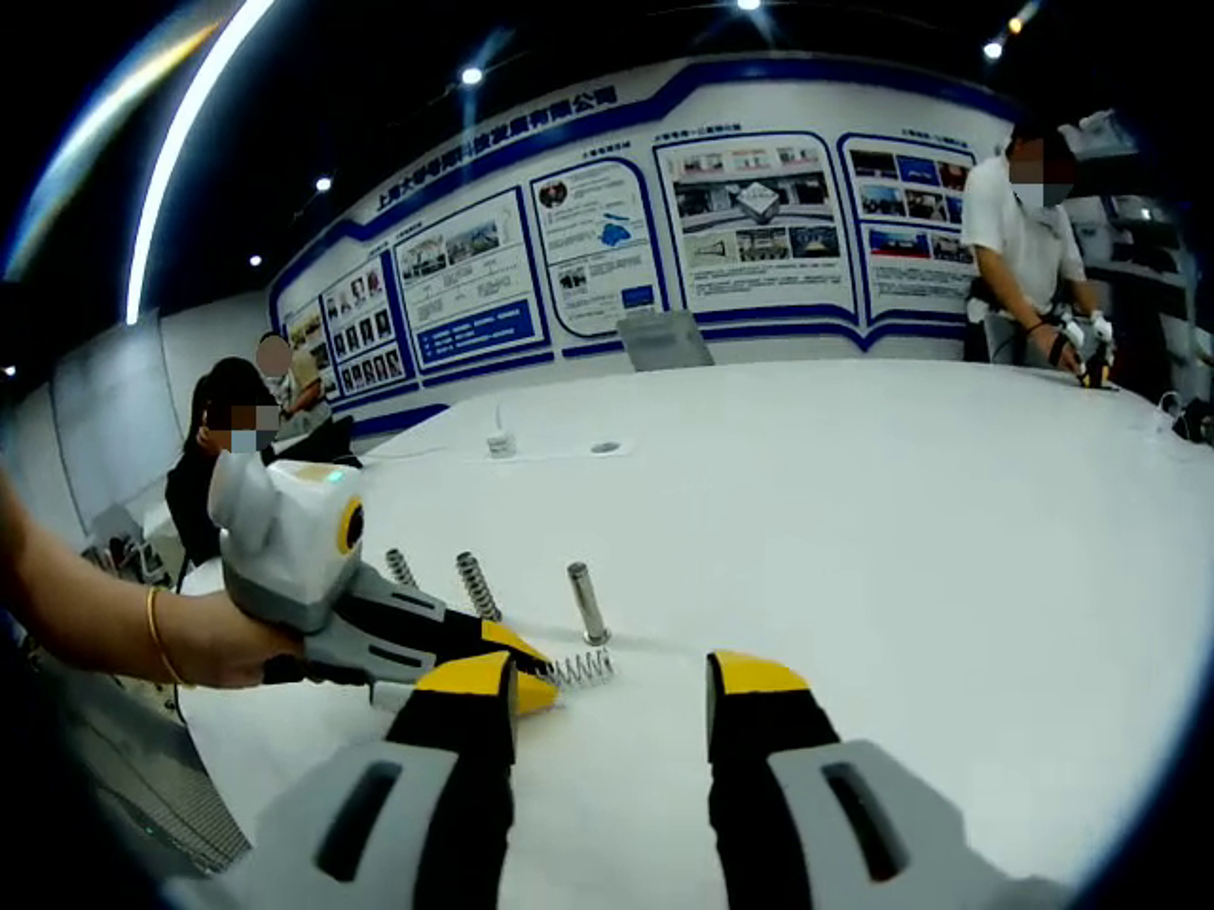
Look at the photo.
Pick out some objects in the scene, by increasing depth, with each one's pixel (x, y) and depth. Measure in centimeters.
- silver metal bolt: [598, 634], 23.4 cm
- gray chair: [666, 340], 152.6 cm

